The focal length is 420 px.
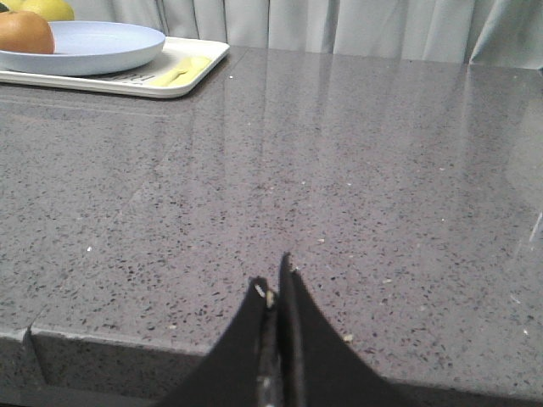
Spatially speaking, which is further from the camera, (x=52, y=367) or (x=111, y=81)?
(x=111, y=81)

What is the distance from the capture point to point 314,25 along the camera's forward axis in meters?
0.705

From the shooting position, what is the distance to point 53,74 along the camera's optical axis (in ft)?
1.531

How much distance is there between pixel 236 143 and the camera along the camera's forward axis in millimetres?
366

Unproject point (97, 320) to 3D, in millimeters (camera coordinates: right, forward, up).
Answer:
(-77, 189, -57)

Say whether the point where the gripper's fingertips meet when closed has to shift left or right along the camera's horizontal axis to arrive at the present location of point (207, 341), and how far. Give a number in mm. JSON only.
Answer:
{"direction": "left", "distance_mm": 30}

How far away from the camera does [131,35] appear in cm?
62.8

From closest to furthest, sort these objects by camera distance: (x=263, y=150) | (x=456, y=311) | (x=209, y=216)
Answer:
(x=456, y=311)
(x=209, y=216)
(x=263, y=150)

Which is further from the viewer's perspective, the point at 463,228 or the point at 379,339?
the point at 463,228

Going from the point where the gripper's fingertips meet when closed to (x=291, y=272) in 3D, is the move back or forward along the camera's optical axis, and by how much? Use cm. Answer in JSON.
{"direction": "forward", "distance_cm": 9.3}

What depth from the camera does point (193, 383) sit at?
0.068m

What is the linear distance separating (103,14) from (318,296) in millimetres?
717

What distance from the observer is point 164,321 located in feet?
0.626

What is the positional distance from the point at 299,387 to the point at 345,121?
38.7cm

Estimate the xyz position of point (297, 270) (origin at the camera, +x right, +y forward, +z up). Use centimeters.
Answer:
(1.5, 22.4, -4.2)

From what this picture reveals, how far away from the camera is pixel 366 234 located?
0.847 ft

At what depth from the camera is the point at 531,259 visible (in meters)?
0.247

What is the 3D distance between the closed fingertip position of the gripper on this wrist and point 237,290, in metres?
0.097

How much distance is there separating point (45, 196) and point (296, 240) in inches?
6.58

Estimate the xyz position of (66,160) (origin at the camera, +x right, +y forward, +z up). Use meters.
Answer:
(-0.153, 0.320, 0.025)

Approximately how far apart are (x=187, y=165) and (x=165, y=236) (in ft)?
0.298

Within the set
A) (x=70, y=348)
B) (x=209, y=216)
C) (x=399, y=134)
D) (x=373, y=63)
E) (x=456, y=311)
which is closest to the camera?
(x=70, y=348)

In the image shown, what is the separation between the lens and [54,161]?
0.317m

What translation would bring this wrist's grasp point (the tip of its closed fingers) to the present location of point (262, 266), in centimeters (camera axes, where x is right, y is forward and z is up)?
(-0.6, 11.0, -0.8)

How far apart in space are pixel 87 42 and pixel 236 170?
457mm

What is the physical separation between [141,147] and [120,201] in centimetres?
8.4
